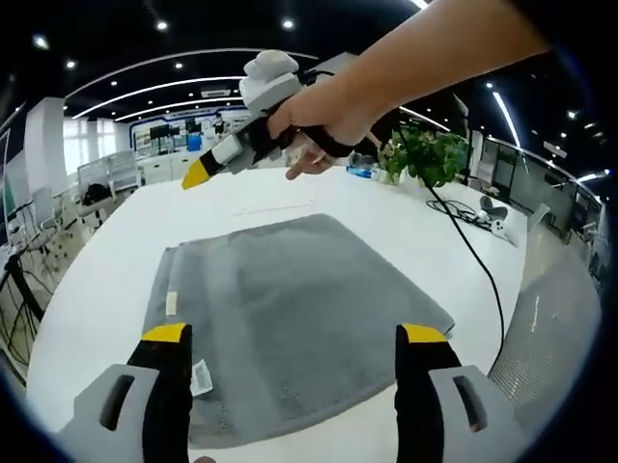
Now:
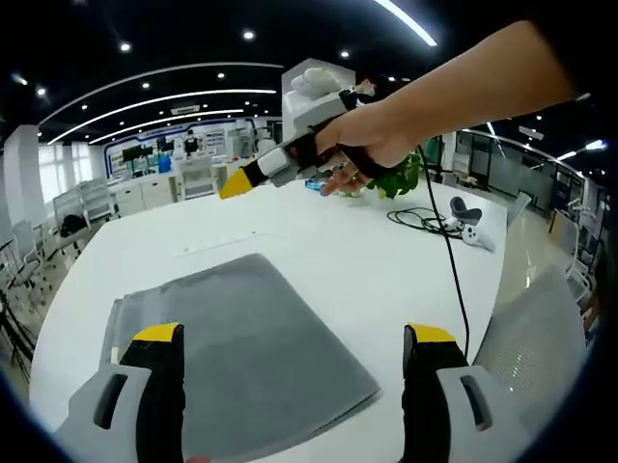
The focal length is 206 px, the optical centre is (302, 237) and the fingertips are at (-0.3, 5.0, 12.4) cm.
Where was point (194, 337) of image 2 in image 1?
[266, 282]
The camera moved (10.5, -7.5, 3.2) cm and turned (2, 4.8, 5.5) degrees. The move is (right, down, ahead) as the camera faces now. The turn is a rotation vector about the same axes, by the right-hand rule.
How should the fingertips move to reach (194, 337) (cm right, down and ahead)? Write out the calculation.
Match in image 1: (266, 282)
Lens distortion: too large to triangulate
Depth by eye: about 25.1 cm
Right of the camera: about -16.3 cm
Down from the camera: about 15.0 cm
From the fingertips = (right, down, depth) - fingertips = (-16.3, 15.0, 25.1) - (-0.3, 5.0, 12.4) = (-16.0, 10.0, 12.7) cm
If I closed now, would that point be between the fingertips? no
